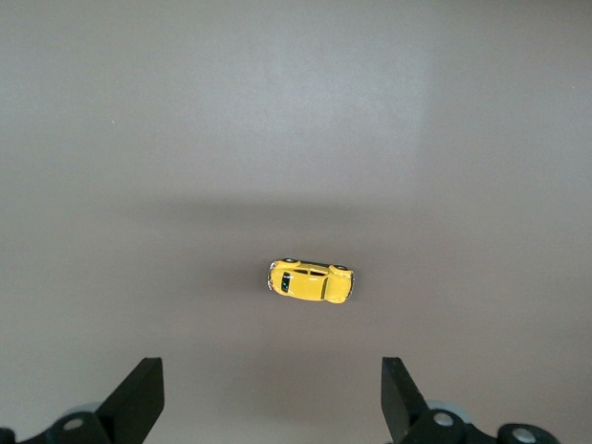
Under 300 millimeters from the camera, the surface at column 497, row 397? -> No.
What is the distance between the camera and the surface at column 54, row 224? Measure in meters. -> 0.480 meters.
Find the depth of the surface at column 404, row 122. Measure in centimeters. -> 45.9 centimeters.
